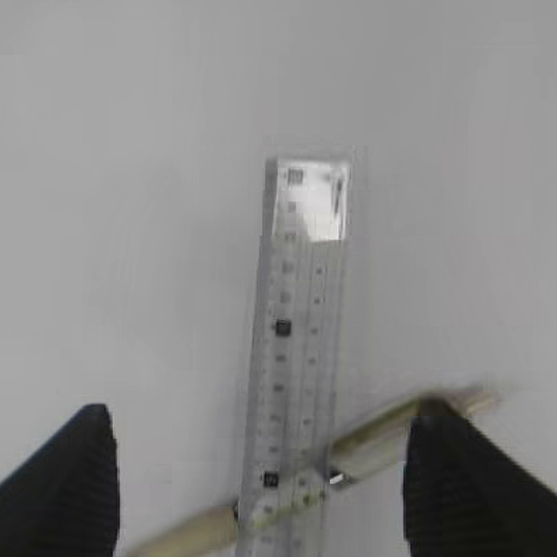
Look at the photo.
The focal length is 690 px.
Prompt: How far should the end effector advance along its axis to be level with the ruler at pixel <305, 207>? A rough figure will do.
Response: 5 inches

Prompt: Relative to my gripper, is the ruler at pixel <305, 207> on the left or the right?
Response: right

